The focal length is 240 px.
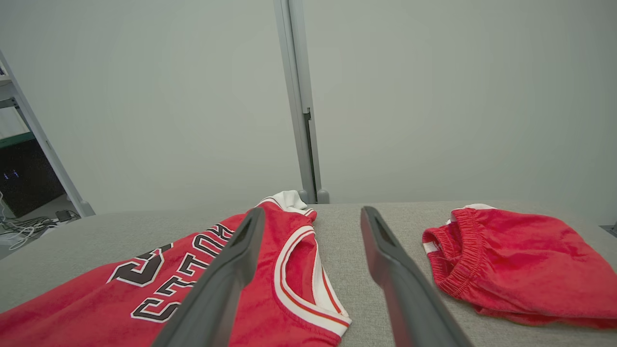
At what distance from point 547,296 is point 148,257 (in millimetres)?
412

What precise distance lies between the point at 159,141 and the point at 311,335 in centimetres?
82.4

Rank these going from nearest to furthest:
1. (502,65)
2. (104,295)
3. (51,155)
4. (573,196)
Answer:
(104,295), (502,65), (573,196), (51,155)

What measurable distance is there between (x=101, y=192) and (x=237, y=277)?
117.6 cm

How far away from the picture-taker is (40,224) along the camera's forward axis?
1.254 meters

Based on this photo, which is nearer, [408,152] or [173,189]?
[408,152]

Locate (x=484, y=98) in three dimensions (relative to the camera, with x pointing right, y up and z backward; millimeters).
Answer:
(449, 242, -591)

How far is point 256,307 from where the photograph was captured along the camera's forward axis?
0.795 ft

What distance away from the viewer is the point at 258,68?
648mm

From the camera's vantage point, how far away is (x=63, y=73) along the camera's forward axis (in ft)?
2.342

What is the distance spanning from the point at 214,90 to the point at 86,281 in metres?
0.583

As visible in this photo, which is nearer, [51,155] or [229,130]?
[229,130]

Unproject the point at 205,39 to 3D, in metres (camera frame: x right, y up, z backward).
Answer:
(-0.278, 0.415, -0.630)

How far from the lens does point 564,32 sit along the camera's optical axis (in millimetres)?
503

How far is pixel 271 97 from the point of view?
678 mm

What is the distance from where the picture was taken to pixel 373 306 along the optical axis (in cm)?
23.5

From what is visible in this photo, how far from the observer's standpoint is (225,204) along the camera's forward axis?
0.863 meters

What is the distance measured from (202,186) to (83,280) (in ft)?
1.977

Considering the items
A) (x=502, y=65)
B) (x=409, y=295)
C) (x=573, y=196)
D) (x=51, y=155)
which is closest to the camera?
(x=409, y=295)

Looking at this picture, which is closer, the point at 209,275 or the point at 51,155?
the point at 209,275

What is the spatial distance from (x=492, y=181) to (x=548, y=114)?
0.691 ft

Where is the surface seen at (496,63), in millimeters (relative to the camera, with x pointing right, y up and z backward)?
(456, 313, -554)

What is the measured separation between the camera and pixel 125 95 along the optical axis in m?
0.729
